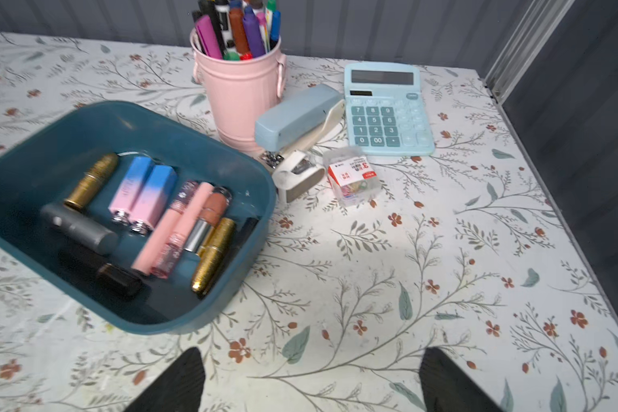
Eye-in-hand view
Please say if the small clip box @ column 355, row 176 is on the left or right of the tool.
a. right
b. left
a
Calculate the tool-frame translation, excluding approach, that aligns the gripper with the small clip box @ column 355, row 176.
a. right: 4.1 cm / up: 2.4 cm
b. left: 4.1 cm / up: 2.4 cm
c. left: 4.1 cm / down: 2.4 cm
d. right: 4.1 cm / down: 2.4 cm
d
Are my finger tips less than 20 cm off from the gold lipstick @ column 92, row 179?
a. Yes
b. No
b
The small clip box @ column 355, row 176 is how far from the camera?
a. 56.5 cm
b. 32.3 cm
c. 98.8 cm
b
